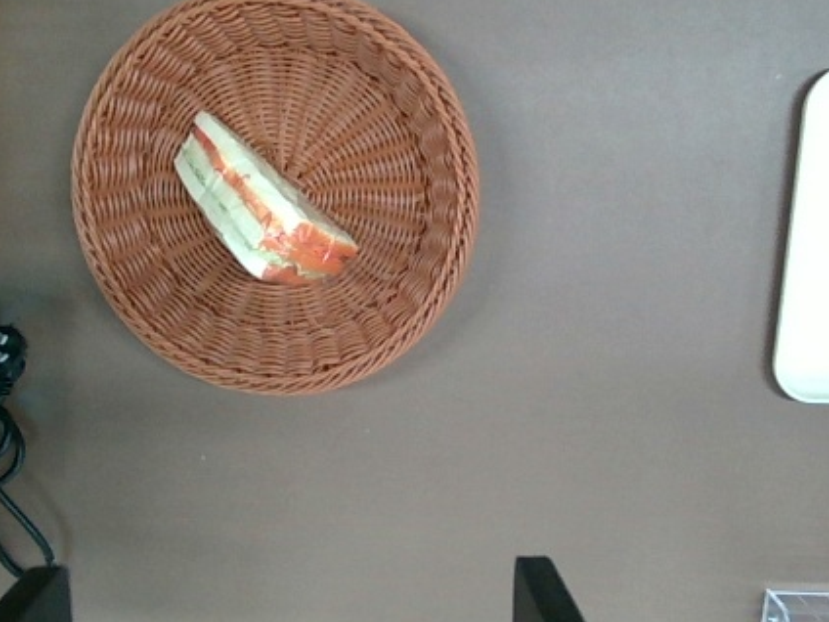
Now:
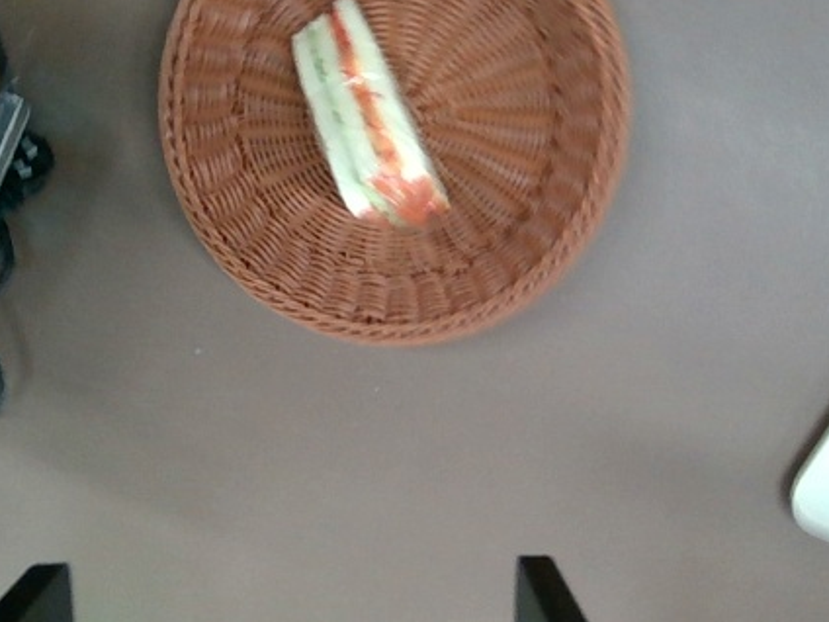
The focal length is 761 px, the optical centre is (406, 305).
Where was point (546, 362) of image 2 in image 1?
[503, 348]
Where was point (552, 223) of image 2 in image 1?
[445, 225]
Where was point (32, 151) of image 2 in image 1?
[3, 340]
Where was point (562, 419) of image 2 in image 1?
[540, 393]
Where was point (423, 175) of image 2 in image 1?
[302, 223]
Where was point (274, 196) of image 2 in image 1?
[212, 297]
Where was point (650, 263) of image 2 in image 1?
[552, 225]
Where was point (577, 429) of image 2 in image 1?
[558, 396]
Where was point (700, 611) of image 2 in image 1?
[751, 523]
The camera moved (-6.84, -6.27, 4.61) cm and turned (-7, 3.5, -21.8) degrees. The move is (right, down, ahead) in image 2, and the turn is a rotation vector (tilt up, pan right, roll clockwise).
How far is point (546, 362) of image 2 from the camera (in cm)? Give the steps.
In image 1: (503, 348)
Lens distortion: small
Corrected for the turn = (503, 348) rotated by (7, -3.5, 21.8) degrees = (452, 281)
Disparity in x = 452 - 546 = -94 px
Pixels from centre = 452 - 406 = 46 px
Depth = (focal length * move right - pixels from centre * move ahead) / disparity = (761 * (-6.84) - 46 * 4.61) / (-94) = (-5205.24 - 212.06) / (-94) = -5417.3 / (-94) = 57.6 cm
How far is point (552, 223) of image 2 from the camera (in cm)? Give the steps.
In image 1: (445, 225)
Lens distortion: small
Corrected for the turn = (445, 225) rotated by (7, -3.5, 21.8) degrees = (445, 144)
Disparity in x = 445 - 552 = -107 px
Pixels from centre = 445 - 406 = 39 px
Depth = (focal length * move right - pixels from centre * move ahead) / disparity = (761 * (-6.84) - 39 * 4.61) / (-107) = (-5205.24 - 179.79) / (-107) = -5385.03 / (-107) = 50.3 cm
